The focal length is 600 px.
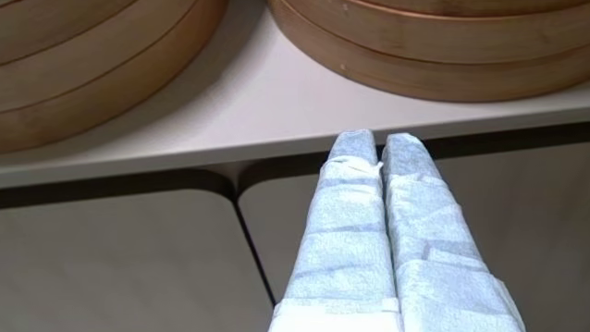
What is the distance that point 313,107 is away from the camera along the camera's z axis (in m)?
0.330

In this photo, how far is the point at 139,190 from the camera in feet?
1.147

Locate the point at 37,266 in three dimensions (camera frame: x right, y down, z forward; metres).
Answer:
(-0.171, 0.067, 0.408)

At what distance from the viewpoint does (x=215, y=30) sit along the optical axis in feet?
1.210

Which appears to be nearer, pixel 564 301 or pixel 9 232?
pixel 9 232

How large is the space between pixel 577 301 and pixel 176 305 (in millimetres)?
352

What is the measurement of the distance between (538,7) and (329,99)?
4.57 inches

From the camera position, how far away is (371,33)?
30.5 centimetres

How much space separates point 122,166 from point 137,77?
4.9cm

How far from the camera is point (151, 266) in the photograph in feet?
1.367

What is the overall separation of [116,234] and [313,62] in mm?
163

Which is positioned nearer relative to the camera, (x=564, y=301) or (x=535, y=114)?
(x=535, y=114)

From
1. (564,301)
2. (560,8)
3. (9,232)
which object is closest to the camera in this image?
(560,8)

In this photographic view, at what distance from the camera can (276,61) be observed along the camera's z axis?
0.350 metres

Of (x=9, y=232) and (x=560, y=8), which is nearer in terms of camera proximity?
(x=560, y=8)

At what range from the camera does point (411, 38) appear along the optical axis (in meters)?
0.297

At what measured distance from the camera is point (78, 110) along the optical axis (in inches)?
12.85

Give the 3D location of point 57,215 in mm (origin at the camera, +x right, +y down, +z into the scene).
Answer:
(-139, 29, 361)

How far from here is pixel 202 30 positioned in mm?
356

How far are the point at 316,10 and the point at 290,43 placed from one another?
41mm

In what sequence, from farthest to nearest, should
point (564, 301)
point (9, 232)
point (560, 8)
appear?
point (564, 301), point (9, 232), point (560, 8)

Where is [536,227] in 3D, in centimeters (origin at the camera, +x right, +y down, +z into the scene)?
(16.9, 4.3, 41.3)

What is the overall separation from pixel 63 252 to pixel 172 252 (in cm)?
6.9
